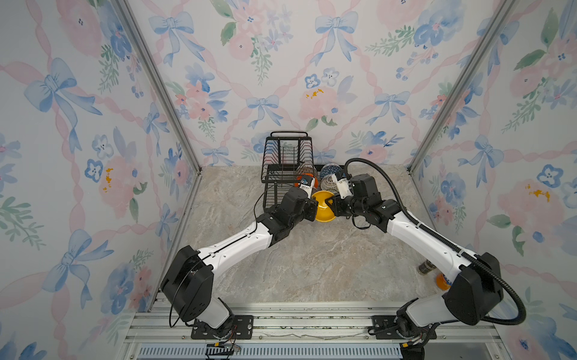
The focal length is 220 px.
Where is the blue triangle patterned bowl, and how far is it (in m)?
(331, 169), 1.155 m
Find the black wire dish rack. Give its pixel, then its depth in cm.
(288, 154), 120.5 cm
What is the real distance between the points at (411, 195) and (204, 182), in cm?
105.9
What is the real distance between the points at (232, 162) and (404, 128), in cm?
89.8
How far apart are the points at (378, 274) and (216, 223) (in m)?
0.711
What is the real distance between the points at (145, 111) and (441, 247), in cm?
105.2
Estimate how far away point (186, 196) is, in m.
1.171
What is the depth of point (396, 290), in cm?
83.6
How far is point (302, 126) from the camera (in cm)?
107.4
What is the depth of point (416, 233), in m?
0.517
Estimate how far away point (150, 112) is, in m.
0.864
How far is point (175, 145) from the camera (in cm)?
106.4
